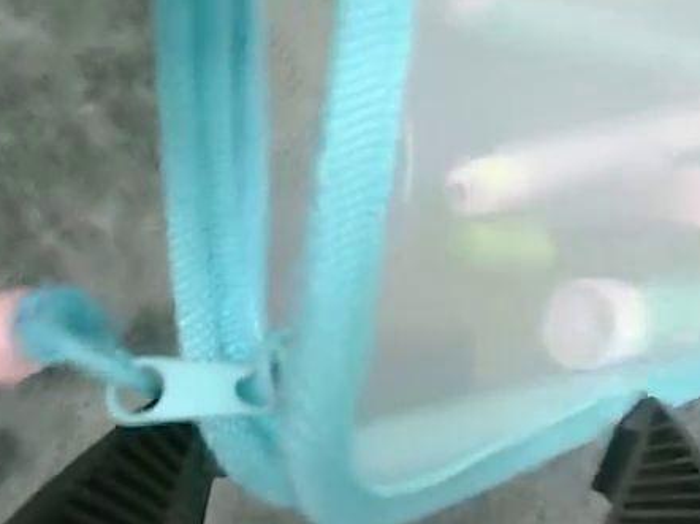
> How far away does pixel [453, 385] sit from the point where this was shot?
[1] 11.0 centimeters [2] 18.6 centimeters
2
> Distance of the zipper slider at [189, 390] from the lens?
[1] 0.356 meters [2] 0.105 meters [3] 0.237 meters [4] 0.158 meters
2
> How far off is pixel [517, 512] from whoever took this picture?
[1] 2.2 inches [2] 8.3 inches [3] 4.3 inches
2
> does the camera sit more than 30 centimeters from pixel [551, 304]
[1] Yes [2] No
2
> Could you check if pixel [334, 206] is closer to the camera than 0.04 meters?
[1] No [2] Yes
1
